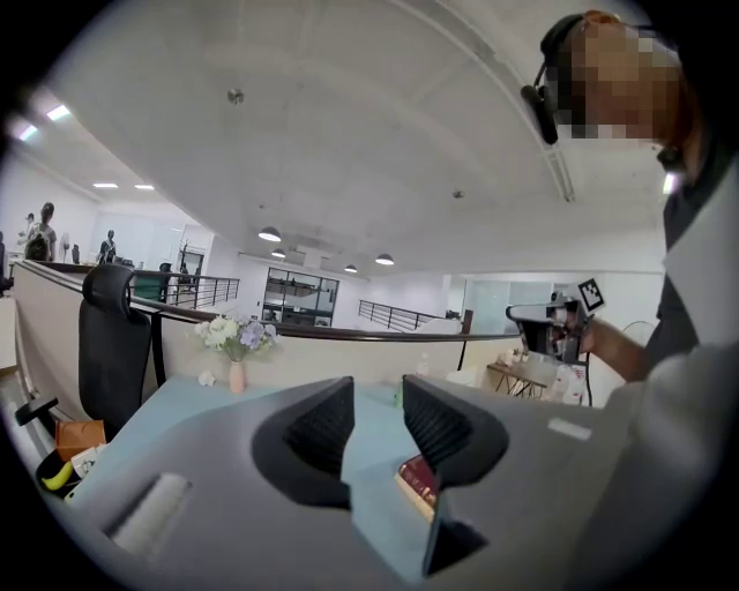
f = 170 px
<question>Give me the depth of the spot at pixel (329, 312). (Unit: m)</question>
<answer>Roughly 6.915 meters.</answer>
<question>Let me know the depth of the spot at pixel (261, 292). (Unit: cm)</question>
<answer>Roughly 640.4 centimeters.</answer>
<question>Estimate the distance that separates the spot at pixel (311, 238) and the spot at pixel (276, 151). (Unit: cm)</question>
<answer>Roughly 372.8 centimeters.</answer>
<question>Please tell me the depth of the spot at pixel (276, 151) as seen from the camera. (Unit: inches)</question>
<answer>Roughly 92.8 inches.</answer>
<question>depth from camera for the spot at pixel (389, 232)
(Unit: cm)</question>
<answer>Roughly 516.9 centimeters.</answer>
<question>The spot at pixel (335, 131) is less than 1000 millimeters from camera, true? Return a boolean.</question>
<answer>False</answer>
